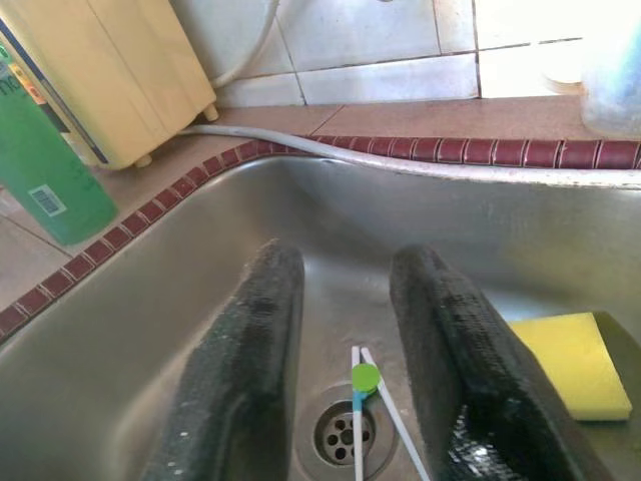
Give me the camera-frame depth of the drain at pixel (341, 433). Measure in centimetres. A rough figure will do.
Somewhere near 32 cm.
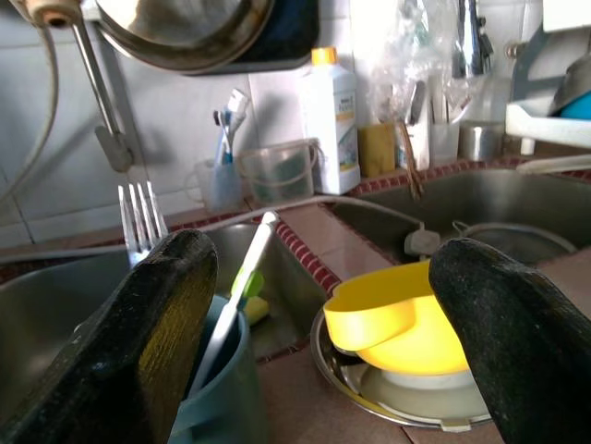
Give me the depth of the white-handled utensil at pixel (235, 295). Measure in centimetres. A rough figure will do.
Somewhere near 19 cm.
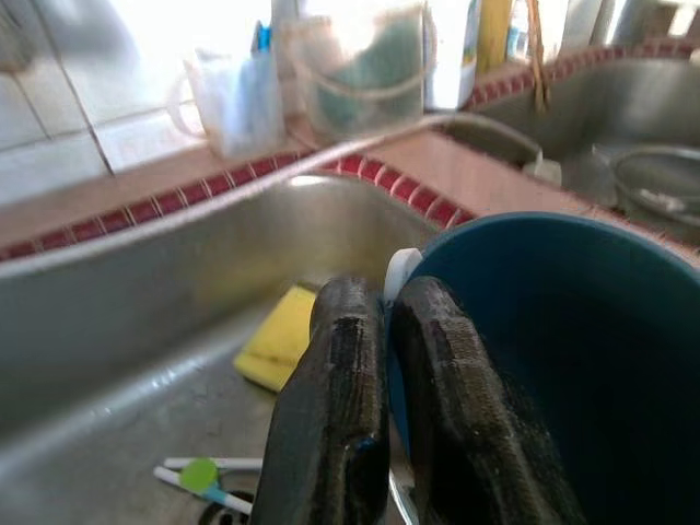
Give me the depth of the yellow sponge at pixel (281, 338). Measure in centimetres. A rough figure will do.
Somewhere near 38 cm.
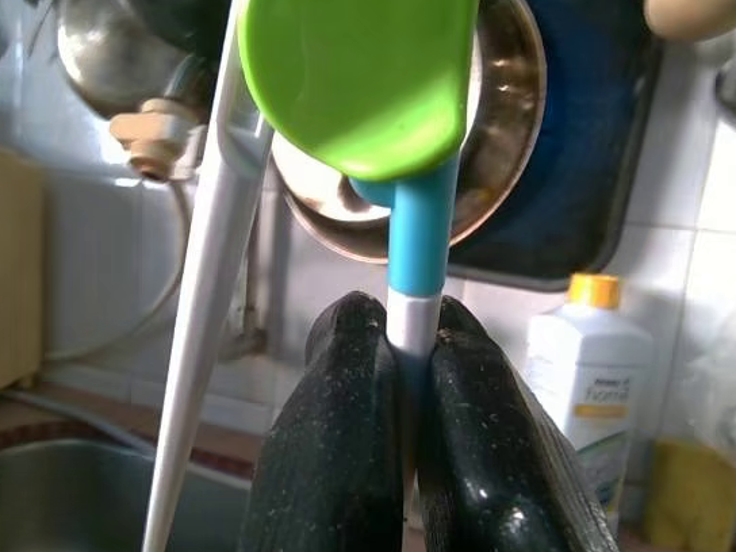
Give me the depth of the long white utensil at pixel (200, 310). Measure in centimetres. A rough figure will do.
Somewhere near 8 cm.
